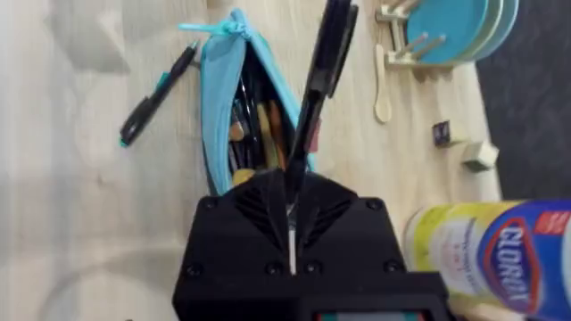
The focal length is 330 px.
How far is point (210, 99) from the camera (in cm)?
30.9
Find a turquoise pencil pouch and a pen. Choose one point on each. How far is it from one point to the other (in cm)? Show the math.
Turquoise pencil pouch: at (236, 45), depth ≈ 28.7 cm
Pen: at (141, 115), depth ≈ 33.5 cm
Difference in the image plane ≈ 11.9 cm
Depth difference = 33.5 - 28.7 = 4.8 cm
Straight-line distance = √(difference in the image plane² + depth difference²) = √(11.9² + 4.8²) = 12.8 cm
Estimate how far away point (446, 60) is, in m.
0.412
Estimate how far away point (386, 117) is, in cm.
44.0
